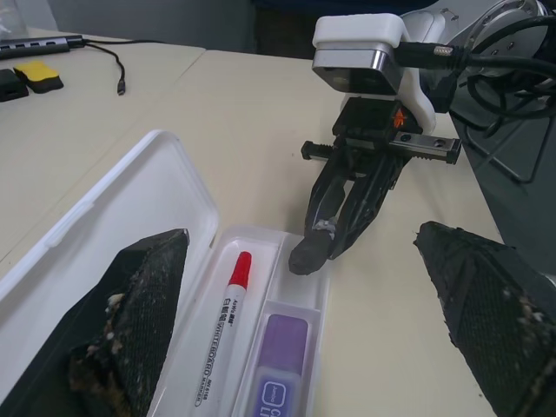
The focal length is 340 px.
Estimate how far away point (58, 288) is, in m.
0.15
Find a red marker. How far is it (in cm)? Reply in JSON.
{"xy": [215, 369], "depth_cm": 20.1}
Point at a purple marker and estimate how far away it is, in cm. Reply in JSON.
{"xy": [276, 381], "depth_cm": 19.7}
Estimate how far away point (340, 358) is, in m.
0.21
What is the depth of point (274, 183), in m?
0.33
